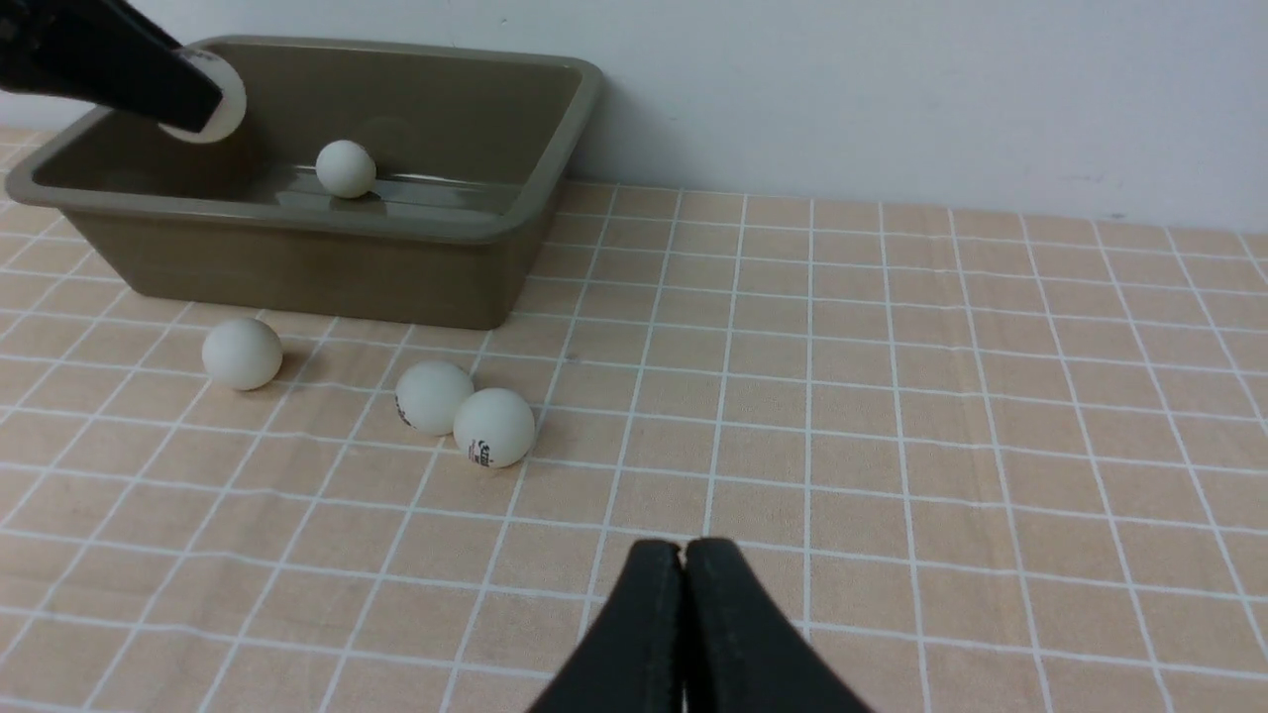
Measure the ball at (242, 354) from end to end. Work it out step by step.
Physical size ≈ 4.0 cm
Edges: (242, 318), (242, 390)
Apparent size = 390 − 318 = 72 px
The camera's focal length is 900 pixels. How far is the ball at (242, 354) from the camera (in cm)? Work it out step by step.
Distance = focal length × physical size / apparent size = 900 × 4.0 / 72 = 50.0 cm
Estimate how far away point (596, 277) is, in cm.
58.2
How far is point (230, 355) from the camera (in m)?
0.48
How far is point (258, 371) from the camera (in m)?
0.49
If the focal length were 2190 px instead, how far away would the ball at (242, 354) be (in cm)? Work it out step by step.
Distance = focal length × physical size / apparent size = 2190 × 4.0 / 72 = 121.7 cm
